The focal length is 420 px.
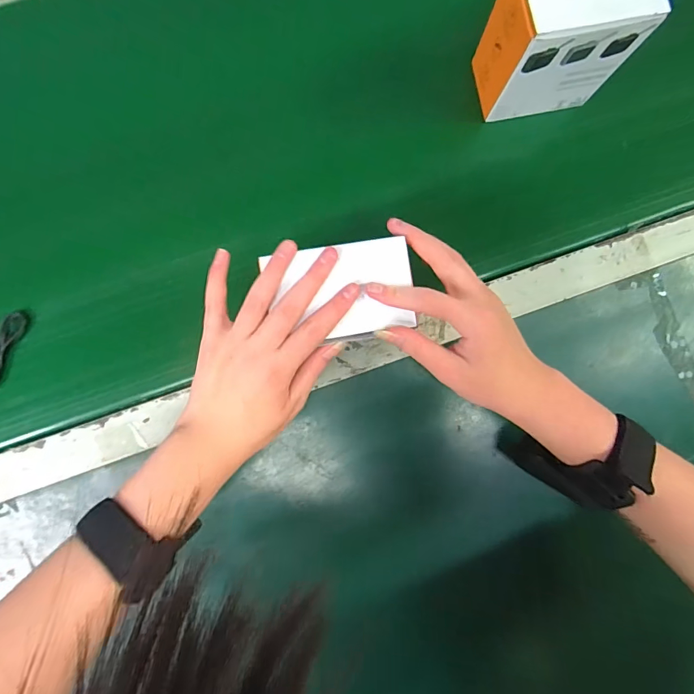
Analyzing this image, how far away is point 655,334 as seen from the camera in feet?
1.20

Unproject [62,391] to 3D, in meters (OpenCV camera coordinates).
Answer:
(-0.253, 0.036, 0.394)

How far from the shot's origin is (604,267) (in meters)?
0.36

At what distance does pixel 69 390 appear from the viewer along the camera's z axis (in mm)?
394

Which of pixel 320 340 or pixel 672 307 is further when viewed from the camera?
pixel 672 307

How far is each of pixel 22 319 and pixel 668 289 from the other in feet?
1.91

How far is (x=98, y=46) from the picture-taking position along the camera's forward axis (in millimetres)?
373

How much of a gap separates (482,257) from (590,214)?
0.385 feet

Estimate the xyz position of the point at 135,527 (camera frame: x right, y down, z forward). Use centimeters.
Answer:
(-11.8, 9.9, 25.2)

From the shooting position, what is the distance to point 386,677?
17.41 inches

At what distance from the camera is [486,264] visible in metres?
0.37

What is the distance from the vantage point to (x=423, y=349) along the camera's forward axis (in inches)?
10.78

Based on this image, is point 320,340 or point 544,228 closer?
point 320,340

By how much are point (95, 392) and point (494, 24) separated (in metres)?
0.47

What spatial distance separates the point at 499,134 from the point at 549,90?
5.5 cm

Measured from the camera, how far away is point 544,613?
0.46 m

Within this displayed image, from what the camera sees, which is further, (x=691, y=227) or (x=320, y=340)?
(x=691, y=227)

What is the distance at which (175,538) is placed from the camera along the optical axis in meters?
0.26

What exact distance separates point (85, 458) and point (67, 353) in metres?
0.10

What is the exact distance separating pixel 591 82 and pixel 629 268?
167 mm

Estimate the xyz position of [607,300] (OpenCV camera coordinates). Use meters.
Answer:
(0.240, -0.044, 0.366)
